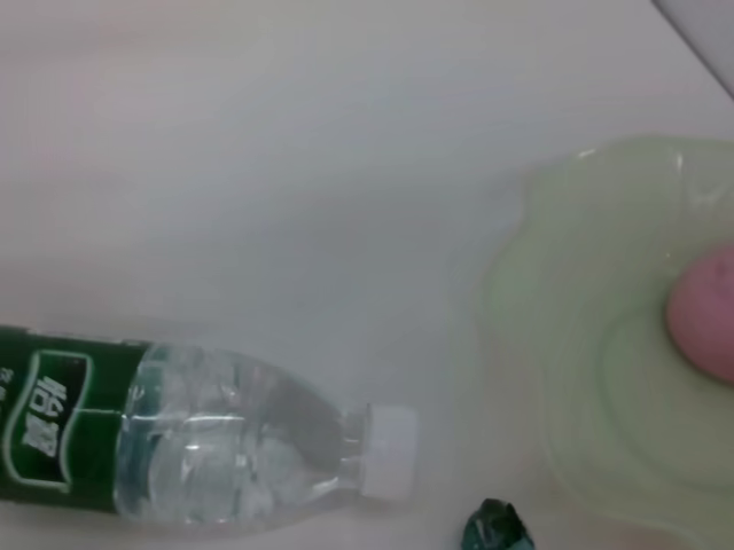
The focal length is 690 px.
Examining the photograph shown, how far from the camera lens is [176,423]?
0.224 m

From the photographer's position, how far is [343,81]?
41.1 centimetres

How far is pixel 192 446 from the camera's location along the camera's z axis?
223 mm

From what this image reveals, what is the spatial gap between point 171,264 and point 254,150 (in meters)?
0.084

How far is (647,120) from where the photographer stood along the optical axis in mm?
420

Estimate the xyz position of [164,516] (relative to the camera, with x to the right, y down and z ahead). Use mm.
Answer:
(-67, 76, 223)

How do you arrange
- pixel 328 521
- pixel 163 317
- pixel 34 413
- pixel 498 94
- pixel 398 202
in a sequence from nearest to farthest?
pixel 34 413
pixel 328 521
pixel 163 317
pixel 398 202
pixel 498 94

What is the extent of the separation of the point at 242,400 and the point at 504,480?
0.114 meters

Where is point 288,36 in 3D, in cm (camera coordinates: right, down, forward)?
(-5.3, -14.8, 43.0)

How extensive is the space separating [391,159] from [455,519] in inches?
7.59

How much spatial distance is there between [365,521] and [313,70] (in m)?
0.265

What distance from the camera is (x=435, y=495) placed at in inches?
10.68

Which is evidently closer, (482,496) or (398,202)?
(482,496)

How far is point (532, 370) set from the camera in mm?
309

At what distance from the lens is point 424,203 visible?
1.186ft

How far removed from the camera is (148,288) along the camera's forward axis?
31.1 centimetres

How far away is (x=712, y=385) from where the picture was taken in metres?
0.313

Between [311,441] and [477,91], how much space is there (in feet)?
0.868

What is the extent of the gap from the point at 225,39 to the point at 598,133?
0.750ft

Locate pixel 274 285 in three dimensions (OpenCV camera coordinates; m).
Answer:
(-0.046, 0.004, 0.320)

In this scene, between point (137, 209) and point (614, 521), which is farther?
point (137, 209)

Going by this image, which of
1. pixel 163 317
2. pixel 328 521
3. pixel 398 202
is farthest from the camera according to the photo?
pixel 398 202
